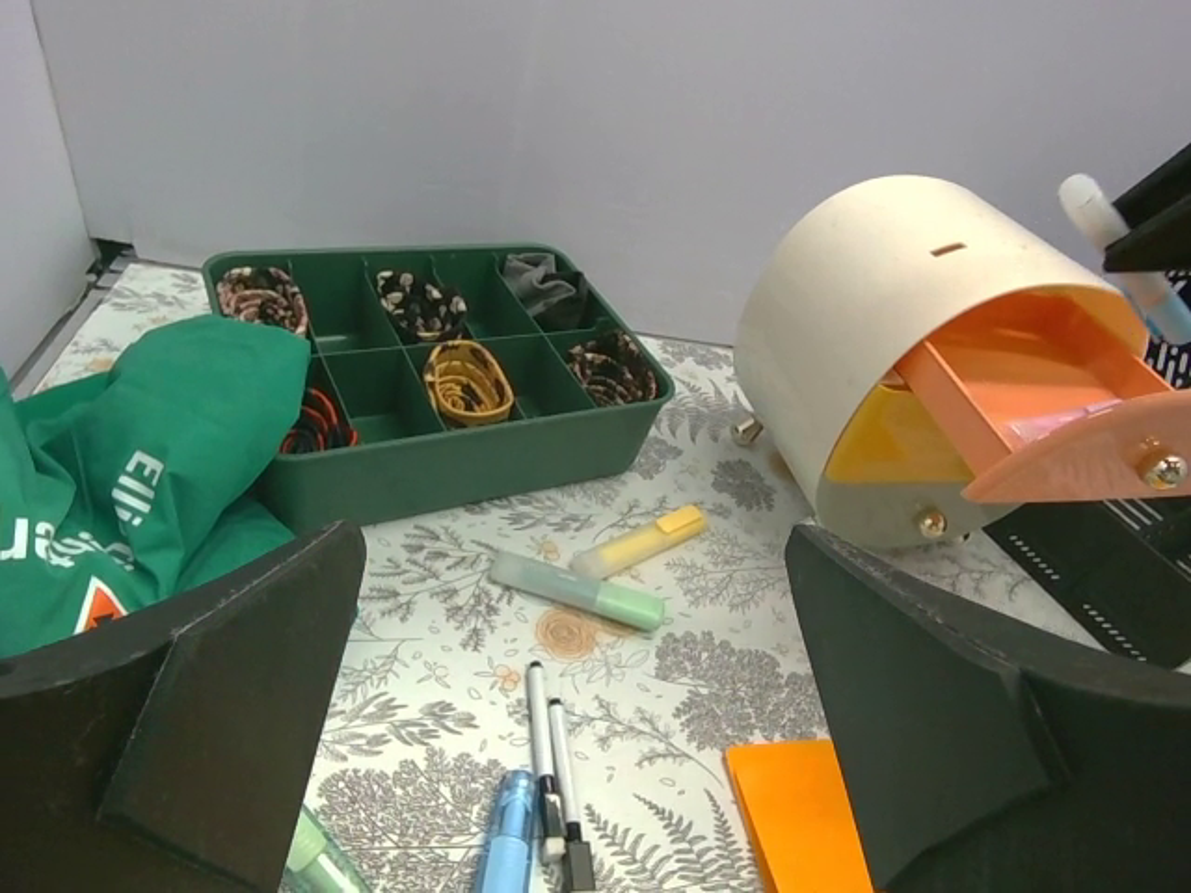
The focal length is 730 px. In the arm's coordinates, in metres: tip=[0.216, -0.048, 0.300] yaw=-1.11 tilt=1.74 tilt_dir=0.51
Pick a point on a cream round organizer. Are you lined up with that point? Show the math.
Cream round organizer: at (877, 315)
Where the gripper would land if it went straight down: below the image
Gap right in the image ≈ 0.213 m
Gap up in the image ≈ 0.311 m
Image right, in the arm's axes = (cos(yaw), sin(yaw)) = (cos(-1.11), sin(-1.11)) = (0.445, -0.896)
Image up, in the arm's axes = (-sin(yaw), cos(yaw)) = (0.896, 0.445)
Move = gap right · image right + gap up · image up = 0.213 · (0.445, -0.896) + 0.311 · (0.896, 0.445) = (0.373, -0.052) m
Goal = tip + move = (0.216, -0.048) + (0.373, -0.052) = (0.589, -0.100) m
Distance to move = √(0.373² + (-0.052)²) = 0.377 m
Lined up (within 0.02 m)? 0.377 ≥ 0.02, so no
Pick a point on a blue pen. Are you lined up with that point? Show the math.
Blue pen: at (507, 838)
Where the gripper would land if it went straight down: below the image
Gap right in the image ≈ 0.033 m
Gap up in the image ≈ 0.050 m
Image right, in the arm's axes = (cos(yaw), sin(yaw)) = (cos(-1.11), sin(-1.11)) = (0.445, -0.896)
Image up, in the arm's axes = (-sin(yaw), cos(yaw)) = (0.896, 0.445)
Move = gap right · image right + gap up · image up = 0.033 · (0.445, -0.896) + 0.050 · (0.896, 0.445) = (0.059, -0.007) m
Goal = tip + move = (0.216, -0.048) + (0.059, -0.007) = (0.275, -0.055) m
Distance to move = √(0.059² + (-0.007)²) = 0.059 m
Lined up (within 0.02 m)? 0.059 ≥ 0.02, so no
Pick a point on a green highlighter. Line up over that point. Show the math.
Green highlighter: at (577, 588)
Where the gripper would land if it went straight down: below the image
Gap right in the image ≈ 0.065 m
Gap up in the image ≈ 0.209 m
Image right, in the arm's axes = (cos(yaw), sin(yaw)) = (cos(-1.11), sin(-1.11)) = (0.445, -0.896)
Image up, in the arm's axes = (-sin(yaw), cos(yaw)) = (0.896, 0.445)
Move = gap right · image right + gap up · image up = 0.065 · (0.445, -0.896) + 0.209 · (0.896, 0.445) = (0.216, 0.035) m
Goal = tip + move = (0.216, -0.048) + (0.216, 0.035) = (0.432, -0.013) m
Distance to move = √(0.216² + 0.035²) = 0.219 m
Lined up already (within 0.02 m)? 0.219 ≥ 0.02, so no
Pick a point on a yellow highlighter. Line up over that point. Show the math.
Yellow highlighter: at (639, 544)
Where the gripper would land if it went straight down: below the image
Gap right in the image ≈ 0.110 m
Gap up in the image ≈ 0.260 m
Image right, in the arm's axes = (cos(yaw), sin(yaw)) = (cos(-1.11), sin(-1.11)) = (0.445, -0.896)
Image up, in the arm's axes = (-sin(yaw), cos(yaw)) = (0.896, 0.445)
Move = gap right · image right + gap up · image up = 0.110 · (0.445, -0.896) + 0.260 · (0.896, 0.445) = (0.282, 0.017) m
Goal = tip + move = (0.216, -0.048) + (0.282, 0.017) = (0.498, -0.031) m
Distance to move = √(0.282² + 0.017²) = 0.283 m
Lined up already (within 0.02 m)? 0.283 ≥ 0.02, so no
